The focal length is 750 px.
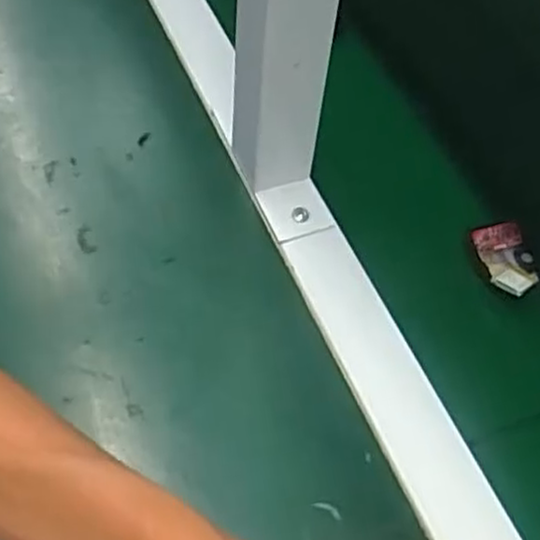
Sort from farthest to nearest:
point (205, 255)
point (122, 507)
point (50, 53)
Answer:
point (50, 53)
point (205, 255)
point (122, 507)

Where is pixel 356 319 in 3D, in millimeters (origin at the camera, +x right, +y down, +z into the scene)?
(49, 28, 425)

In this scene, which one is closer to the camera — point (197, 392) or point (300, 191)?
point (197, 392)

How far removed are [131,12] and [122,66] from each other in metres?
0.055

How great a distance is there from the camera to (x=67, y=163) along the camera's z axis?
0.469m

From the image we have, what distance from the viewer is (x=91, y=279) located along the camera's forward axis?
1.394ft

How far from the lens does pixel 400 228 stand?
1.503 feet

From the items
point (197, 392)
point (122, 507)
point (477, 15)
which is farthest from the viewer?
point (477, 15)

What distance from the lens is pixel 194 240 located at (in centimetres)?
44.7

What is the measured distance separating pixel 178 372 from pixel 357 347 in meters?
0.097

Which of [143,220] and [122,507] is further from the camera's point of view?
[143,220]

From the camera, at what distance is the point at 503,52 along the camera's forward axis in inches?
27.58

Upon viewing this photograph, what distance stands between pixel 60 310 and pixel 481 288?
239 mm

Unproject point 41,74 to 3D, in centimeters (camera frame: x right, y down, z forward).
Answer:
(-15.6, -13.4, 50.6)

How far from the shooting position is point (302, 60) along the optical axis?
1.305ft

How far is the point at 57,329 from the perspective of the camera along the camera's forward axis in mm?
407

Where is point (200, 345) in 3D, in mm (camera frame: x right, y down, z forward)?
(-37, 40, 410)

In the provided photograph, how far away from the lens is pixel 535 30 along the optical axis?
693mm

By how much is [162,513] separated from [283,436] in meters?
0.092

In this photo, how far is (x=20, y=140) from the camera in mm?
475

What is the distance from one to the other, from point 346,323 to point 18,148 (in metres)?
0.233

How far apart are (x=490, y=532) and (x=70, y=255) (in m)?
0.264
